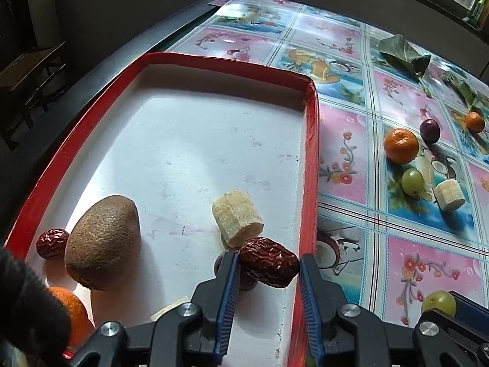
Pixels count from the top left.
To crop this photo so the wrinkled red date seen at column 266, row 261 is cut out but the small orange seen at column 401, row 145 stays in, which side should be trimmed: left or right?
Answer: left
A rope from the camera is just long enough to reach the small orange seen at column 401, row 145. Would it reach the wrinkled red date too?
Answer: yes
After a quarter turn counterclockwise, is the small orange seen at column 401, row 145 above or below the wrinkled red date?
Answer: above
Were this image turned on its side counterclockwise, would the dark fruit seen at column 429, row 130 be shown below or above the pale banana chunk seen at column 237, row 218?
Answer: above
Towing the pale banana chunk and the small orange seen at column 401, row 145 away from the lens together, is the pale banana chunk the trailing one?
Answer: yes
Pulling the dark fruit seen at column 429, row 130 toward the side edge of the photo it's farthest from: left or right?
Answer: left
